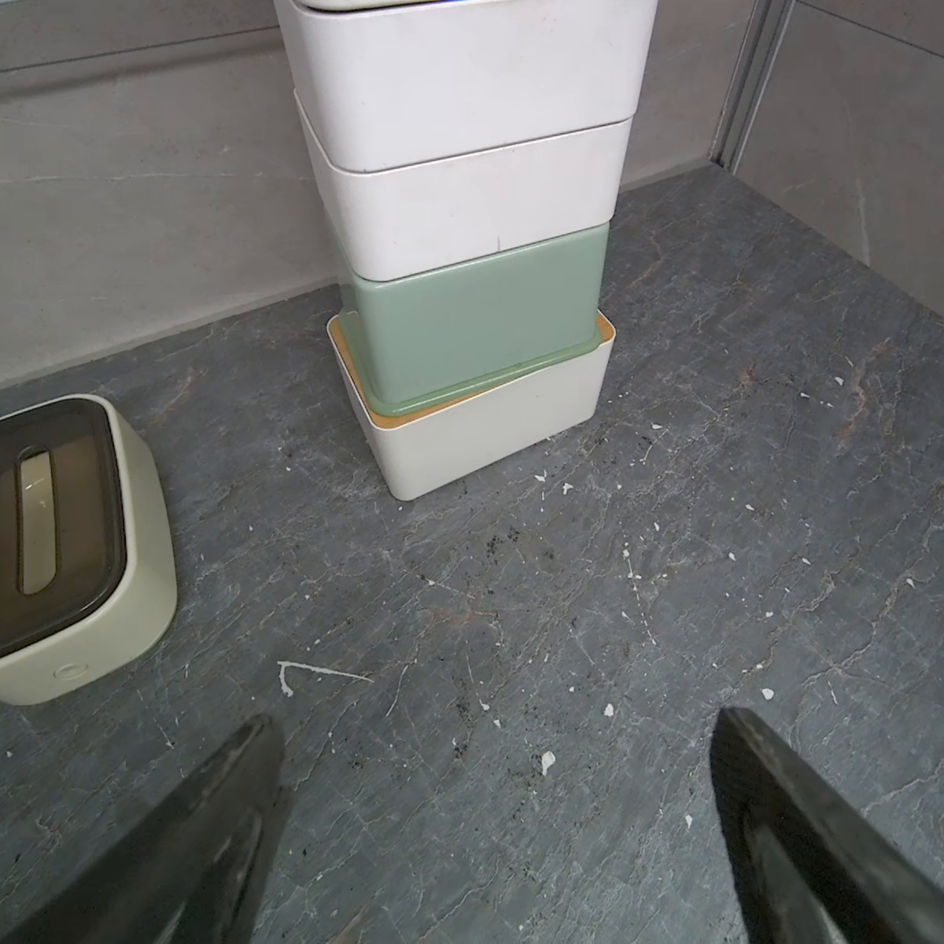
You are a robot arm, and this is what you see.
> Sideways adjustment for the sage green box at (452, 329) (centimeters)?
3.3 cm left
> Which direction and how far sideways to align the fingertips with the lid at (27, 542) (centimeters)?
31.7 cm left
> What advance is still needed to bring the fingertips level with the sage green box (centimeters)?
approx. 28.5 cm
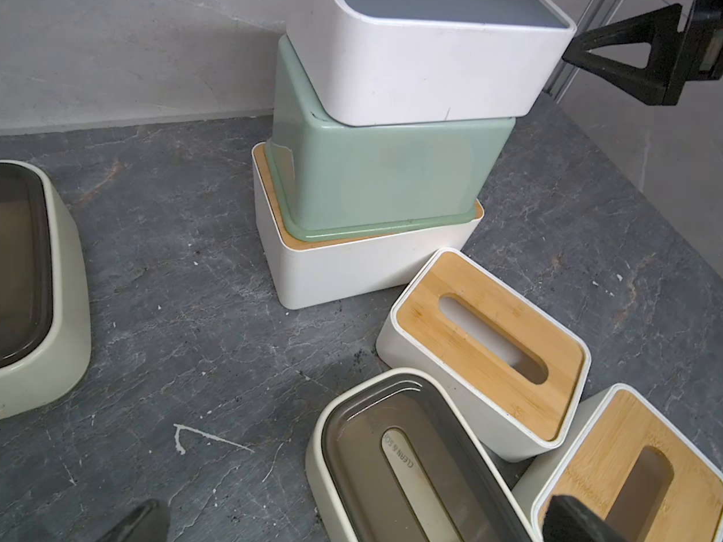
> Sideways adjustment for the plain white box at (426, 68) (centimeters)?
4.2 cm right
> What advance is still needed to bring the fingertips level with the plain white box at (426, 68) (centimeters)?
approx. 21.8 cm
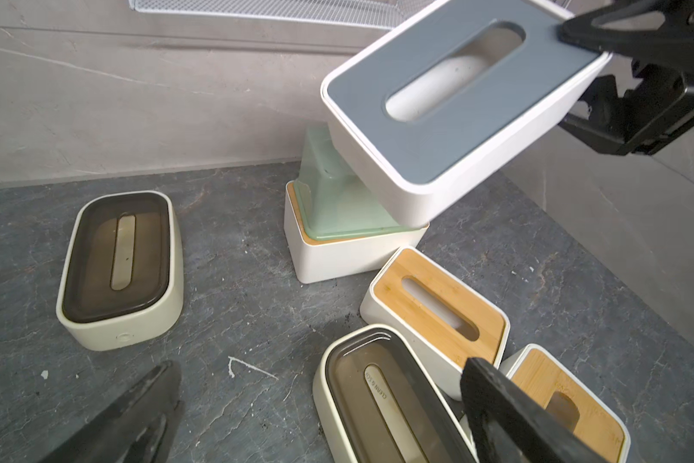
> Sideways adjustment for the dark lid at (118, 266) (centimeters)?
25.5 cm left
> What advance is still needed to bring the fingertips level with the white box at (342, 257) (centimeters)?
approx. 29.8 cm
